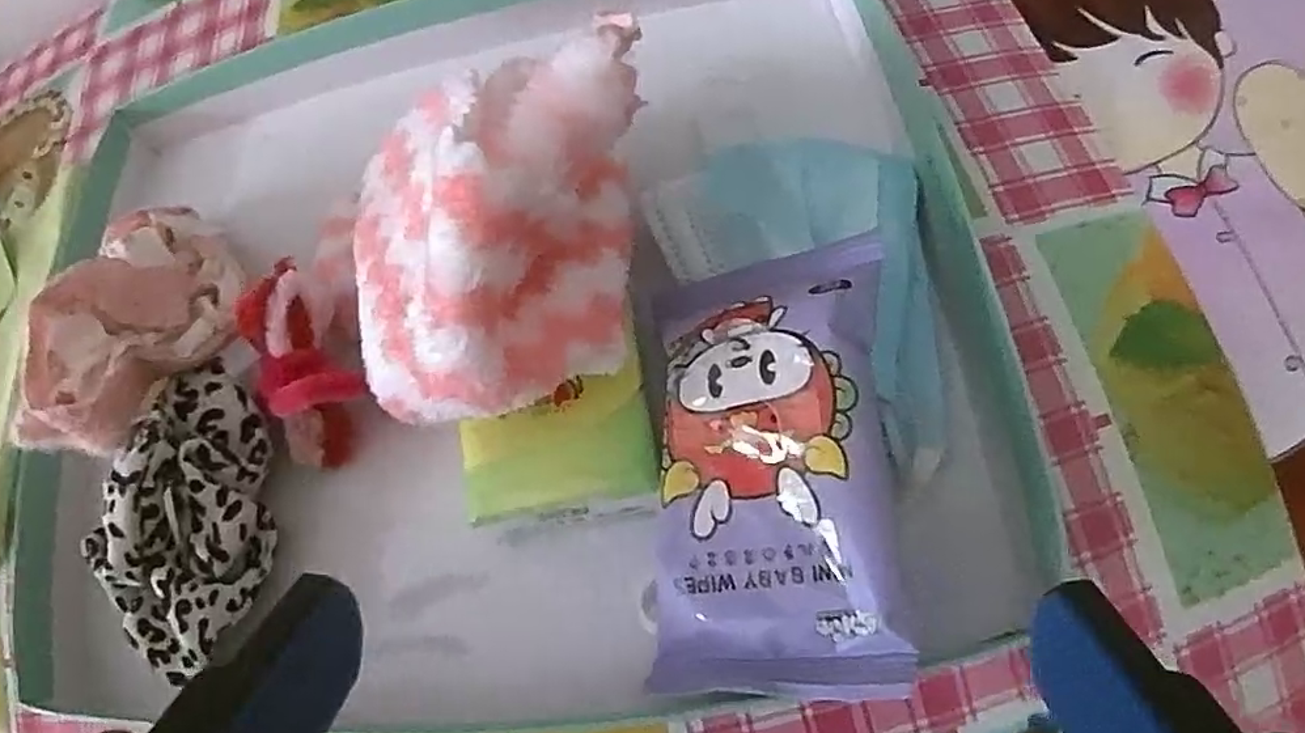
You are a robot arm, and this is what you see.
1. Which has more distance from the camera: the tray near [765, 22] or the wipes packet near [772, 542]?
Probably the tray.
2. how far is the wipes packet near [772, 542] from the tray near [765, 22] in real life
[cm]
roughly 18.1 centimetres
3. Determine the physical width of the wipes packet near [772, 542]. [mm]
It's about 49 millimetres across.
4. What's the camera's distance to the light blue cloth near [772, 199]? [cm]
I'd estimate 20.5 centimetres.
